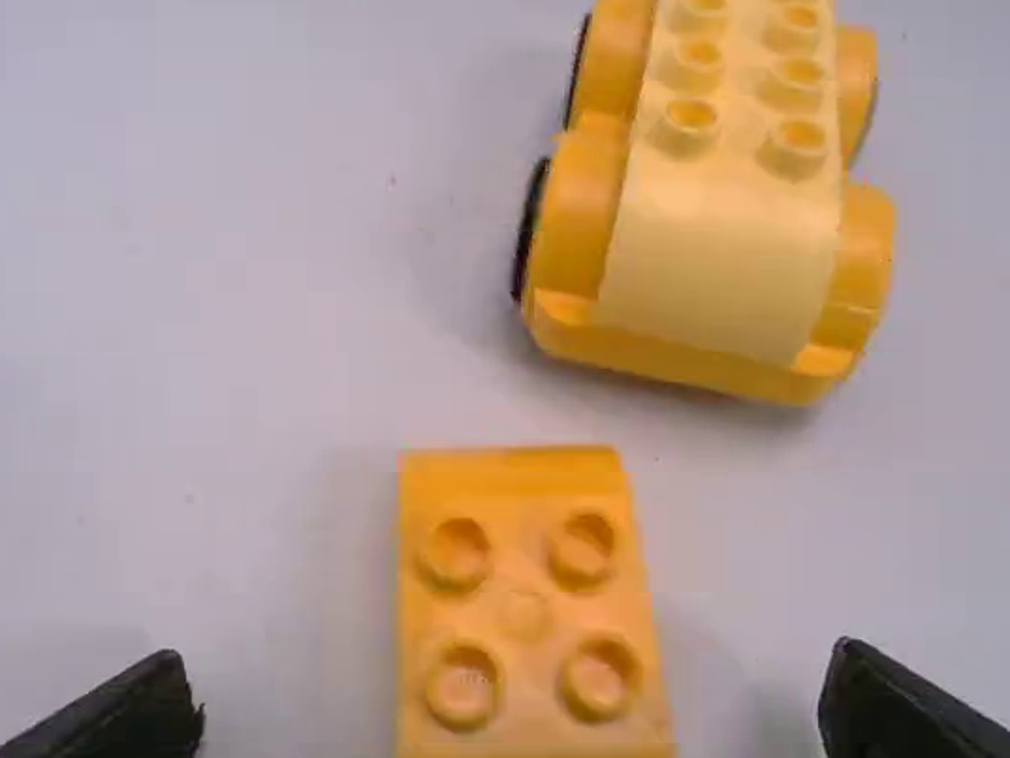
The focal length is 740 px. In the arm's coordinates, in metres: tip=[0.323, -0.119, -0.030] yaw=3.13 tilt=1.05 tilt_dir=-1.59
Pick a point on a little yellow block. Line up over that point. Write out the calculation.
Little yellow block: pixel (535, 659)
Where the gripper would land: (507, 685)
Gap right in the image ≈ 0.003 m
Gap up in the image ≈ 0.000 m
Image right, in the arm's axes = (cos(yaw), sin(yaw)) = (cos(3.13), sin(3.13)) = (-1.000, 0.012)
Image up, in the arm's axes = (-sin(yaw), cos(yaw)) = (-0.012, -1.000)
Move = gap right × image right + gap up × image up = 0.003 × (-1.000, 0.012) + 0.000 × (-0.012, -1.000) = (-0.003, 0.000) m
New position = tip + move = (0.323, -0.119) + (-0.003, 0.000) = (0.320, -0.119) m
Distance to move = √((-0.003)² + 0.000²) = 0.003 m
Lined up to begin with (within 0.02 m)? 0.003 < 0.02, so yes
